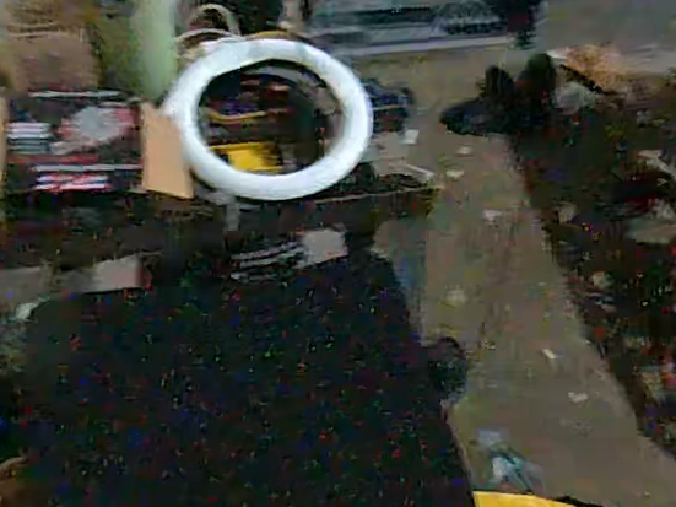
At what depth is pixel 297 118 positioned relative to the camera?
95.8 cm

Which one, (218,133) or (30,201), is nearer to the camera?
(30,201)

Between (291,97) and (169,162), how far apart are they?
22.4 centimetres

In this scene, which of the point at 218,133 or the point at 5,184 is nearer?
the point at 5,184

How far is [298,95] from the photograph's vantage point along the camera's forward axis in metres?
0.958

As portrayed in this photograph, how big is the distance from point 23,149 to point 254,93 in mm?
310

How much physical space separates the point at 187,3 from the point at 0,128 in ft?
1.429

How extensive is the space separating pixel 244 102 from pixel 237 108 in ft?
0.043

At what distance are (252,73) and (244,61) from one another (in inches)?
0.68

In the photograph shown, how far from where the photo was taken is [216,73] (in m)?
0.919

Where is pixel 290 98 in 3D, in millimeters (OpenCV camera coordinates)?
(-64, -207, 958)

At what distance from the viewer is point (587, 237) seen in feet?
2.541

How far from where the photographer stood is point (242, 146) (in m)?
0.951

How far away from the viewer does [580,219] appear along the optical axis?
0.791m

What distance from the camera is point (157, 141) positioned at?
0.806 meters

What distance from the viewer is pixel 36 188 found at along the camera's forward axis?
0.750m

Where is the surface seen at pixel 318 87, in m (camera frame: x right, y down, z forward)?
(-0.026, -0.222, 0.956)

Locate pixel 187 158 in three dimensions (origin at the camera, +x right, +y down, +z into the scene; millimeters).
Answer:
(-174, -109, 822)

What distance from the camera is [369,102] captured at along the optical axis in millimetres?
902

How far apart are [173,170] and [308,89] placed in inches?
9.62
